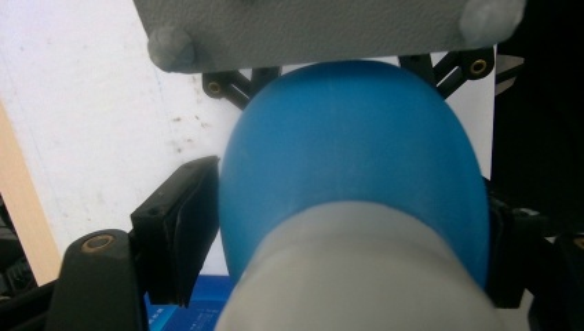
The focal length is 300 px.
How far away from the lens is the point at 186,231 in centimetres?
7.6

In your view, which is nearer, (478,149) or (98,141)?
(478,149)

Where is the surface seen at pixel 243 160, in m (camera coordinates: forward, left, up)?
(0.074, 0.012, 0.001)

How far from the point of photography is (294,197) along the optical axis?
64 mm

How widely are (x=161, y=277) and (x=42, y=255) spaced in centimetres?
45.9

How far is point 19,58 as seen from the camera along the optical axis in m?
0.315

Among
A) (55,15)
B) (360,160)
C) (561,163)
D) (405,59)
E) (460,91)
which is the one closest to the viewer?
(360,160)

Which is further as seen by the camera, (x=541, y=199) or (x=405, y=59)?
(x=541, y=199)

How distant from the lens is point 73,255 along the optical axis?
6.3 cm

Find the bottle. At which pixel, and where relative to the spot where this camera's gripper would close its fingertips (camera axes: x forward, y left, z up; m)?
(351,159), offset (-0.048, -0.002, 0.008)

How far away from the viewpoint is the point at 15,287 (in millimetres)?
1217

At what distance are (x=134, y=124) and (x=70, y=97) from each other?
0.255ft

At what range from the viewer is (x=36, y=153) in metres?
0.346

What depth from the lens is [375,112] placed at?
0.068m

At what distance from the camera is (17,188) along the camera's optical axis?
37.8cm

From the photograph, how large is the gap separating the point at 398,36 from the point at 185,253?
76 millimetres

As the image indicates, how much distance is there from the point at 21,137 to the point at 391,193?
439mm

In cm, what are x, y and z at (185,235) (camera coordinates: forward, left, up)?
(7.6, 2.7, -1.8)
